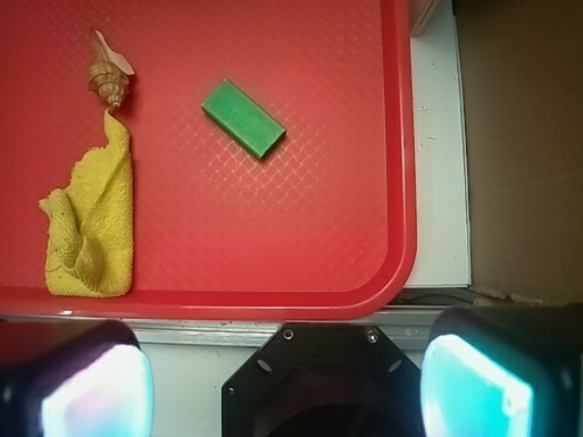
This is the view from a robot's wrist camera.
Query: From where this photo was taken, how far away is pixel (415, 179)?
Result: 30.4 centimetres
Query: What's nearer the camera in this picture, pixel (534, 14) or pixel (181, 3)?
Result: pixel (534, 14)
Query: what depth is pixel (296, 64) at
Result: 31.6 centimetres
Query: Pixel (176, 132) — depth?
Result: 30.7 centimetres
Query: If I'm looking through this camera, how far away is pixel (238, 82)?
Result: 31.2 centimetres
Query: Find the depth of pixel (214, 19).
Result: 31.4 centimetres
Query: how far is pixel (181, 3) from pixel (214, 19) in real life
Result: 3.4 centimetres
